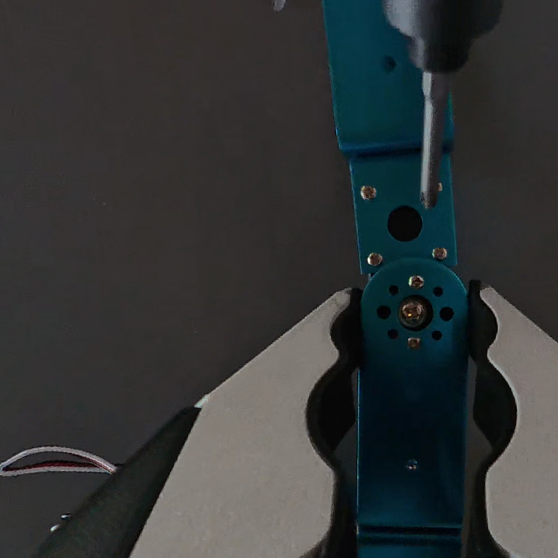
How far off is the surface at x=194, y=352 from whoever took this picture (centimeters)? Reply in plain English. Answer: The surface at x=194, y=352 appears at a camera distance of 21.5 cm.
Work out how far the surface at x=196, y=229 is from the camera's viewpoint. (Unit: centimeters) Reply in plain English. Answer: Along the camera's viewing axis, the surface at x=196, y=229 is 20.6 cm out.
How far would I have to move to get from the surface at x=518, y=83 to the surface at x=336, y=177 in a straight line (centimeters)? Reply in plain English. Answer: The distance separating the surface at x=518, y=83 and the surface at x=336, y=177 is roughly 6.4 cm.
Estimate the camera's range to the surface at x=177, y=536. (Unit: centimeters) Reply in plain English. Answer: Looking through the camera, the surface at x=177, y=536 is about 7.5 cm away.
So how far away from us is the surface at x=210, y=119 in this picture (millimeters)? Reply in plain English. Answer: In this image, the depth of the surface at x=210, y=119 is roughly 199 mm.
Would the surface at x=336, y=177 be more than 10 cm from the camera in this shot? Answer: Yes
